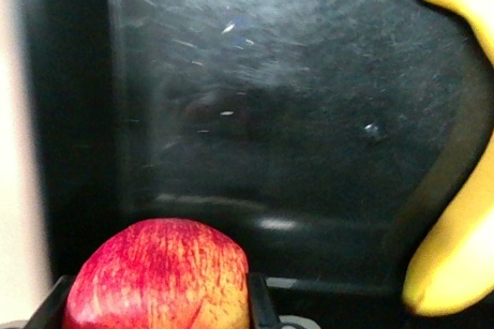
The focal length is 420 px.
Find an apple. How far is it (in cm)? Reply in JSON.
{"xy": [158, 313], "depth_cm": 12.4}
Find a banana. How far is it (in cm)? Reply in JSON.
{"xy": [475, 247], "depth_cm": 22.1}
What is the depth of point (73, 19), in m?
0.19
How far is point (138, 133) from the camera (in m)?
0.26
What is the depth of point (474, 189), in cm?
23.2
